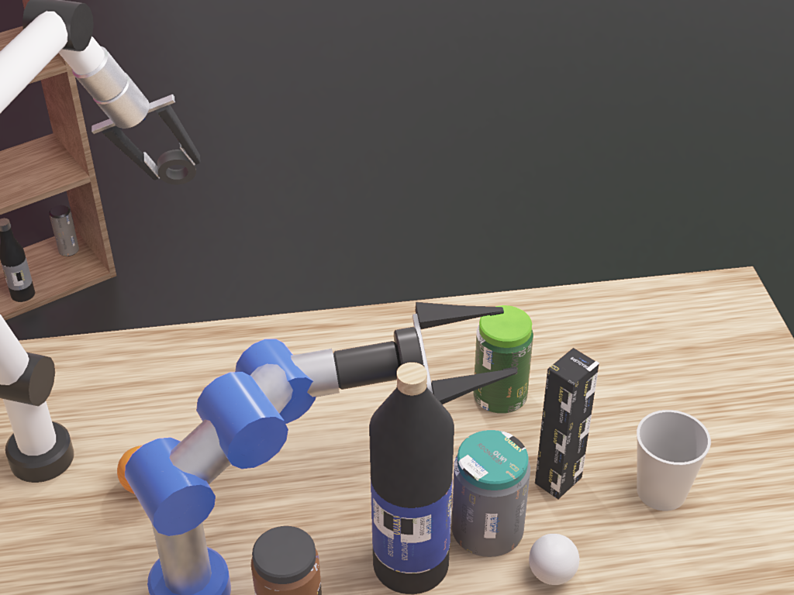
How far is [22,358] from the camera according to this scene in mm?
1382

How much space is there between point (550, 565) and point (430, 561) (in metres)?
0.133

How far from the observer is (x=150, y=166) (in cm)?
174.8

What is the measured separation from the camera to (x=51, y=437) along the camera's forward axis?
4.872 ft

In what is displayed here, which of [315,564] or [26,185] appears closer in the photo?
[315,564]

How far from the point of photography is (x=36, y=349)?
1.671 m

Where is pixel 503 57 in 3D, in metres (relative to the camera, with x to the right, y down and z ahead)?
(0.346, -0.778, 3.936)

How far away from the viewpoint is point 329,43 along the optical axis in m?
4.007

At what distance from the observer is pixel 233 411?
121.4cm

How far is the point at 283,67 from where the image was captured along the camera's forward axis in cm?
389.9

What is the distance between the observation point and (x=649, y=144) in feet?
11.698

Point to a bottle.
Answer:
[411, 485]

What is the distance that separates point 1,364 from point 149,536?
268 millimetres

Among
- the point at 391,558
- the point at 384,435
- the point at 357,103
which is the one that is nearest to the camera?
the point at 384,435

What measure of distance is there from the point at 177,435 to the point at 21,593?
279mm

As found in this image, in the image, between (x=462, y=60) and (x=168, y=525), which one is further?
(x=462, y=60)

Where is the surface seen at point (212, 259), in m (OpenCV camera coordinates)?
(-0.483, -0.101, 3.182)

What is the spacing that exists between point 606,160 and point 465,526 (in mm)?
2283

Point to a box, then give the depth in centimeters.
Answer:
[565, 422], 138.3 centimeters
